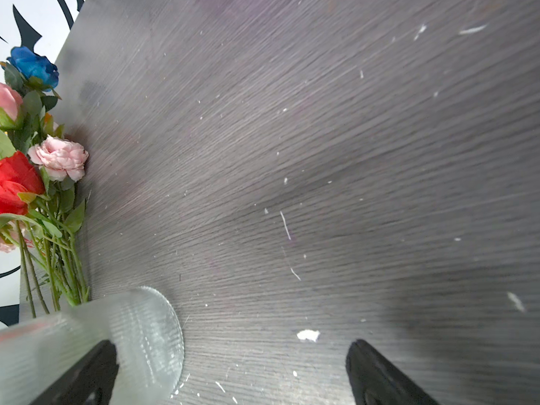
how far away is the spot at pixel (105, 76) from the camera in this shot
about 32 centimetres
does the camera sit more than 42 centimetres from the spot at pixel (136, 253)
no
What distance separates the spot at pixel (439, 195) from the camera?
about 11 centimetres
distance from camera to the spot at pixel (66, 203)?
about 32 centimetres
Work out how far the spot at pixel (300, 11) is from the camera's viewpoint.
about 16 centimetres
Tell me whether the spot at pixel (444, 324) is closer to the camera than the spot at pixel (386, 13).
yes
